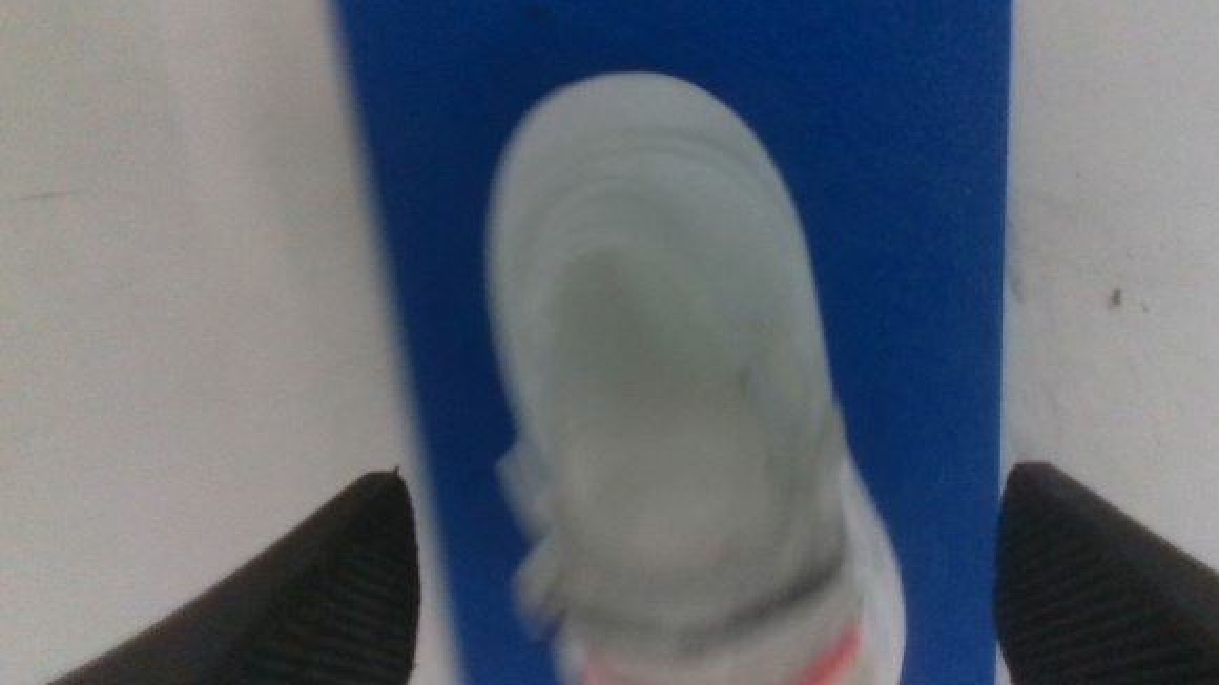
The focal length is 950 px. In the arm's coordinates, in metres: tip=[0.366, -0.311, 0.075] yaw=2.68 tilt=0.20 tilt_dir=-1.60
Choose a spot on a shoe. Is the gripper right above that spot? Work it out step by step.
Shoe: at (707, 576)
Where the gripper would land: (723, 444)
Error right in the picture ≈ -0.003 m
Error up in the picture ≈ -0.023 m
Picture right, in the arm's axes = (cos(yaw), sin(yaw)) = (cos(2.68), sin(2.68)) = (-0.895, 0.445)
Picture up, in the arm's axes = (-sin(yaw), cos(yaw)) = (-0.445, -0.895)
Move = error right × picture right + error up × picture up = -0.003 × (-0.895, 0.445) + (-0.023) × (-0.445, -0.895) = (0.013, 0.019) m
Target = tip + move = (0.366, -0.311) + (0.013, 0.019) = (0.379, -0.292) m
Distance to move = √(0.013² + 0.019²) = 0.023 m
Lined up (within 0.02 m)? 0.023 ≥ 0.02, so no
